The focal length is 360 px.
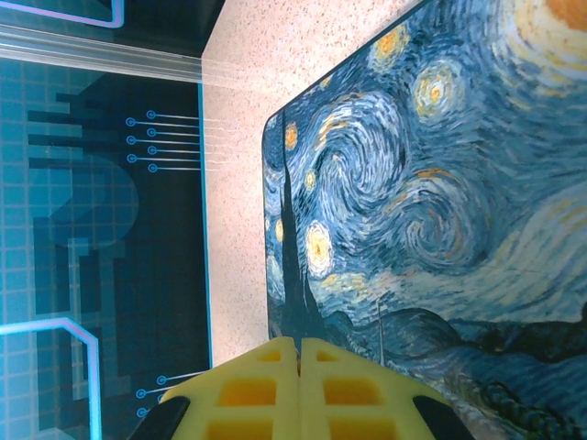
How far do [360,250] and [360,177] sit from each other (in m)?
0.026

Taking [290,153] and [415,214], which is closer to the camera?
[415,214]

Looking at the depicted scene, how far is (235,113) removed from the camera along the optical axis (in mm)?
505

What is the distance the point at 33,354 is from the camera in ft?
2.063

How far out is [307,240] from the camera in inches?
5.92

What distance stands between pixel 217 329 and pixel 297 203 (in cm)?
53.1

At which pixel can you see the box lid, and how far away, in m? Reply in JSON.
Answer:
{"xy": [431, 202], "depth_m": 0.101}

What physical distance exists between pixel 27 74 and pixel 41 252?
12.73 inches

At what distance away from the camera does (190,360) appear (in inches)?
29.19

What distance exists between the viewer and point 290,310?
17.3 cm

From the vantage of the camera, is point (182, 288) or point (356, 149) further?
point (182, 288)

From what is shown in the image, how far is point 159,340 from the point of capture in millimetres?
718

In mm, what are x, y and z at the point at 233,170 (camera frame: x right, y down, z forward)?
(-88, -77, 517)

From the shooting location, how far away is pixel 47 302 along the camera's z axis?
641 mm

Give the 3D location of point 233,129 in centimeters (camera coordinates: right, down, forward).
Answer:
(-8.8, -13.4, 51.2)

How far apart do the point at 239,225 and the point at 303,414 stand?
1.458ft

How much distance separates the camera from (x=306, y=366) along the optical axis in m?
0.075

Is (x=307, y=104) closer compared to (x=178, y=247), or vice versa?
(x=307, y=104)
